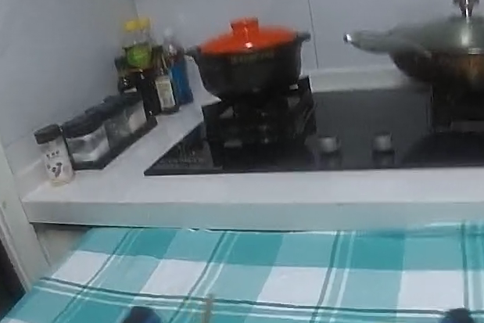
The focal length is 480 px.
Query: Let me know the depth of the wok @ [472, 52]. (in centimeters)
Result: 69cm
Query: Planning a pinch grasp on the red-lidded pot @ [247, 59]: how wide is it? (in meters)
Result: 0.20m
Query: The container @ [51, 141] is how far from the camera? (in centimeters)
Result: 82cm
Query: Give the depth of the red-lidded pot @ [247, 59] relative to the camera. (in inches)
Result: 33in
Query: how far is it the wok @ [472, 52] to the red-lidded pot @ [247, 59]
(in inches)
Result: 16in
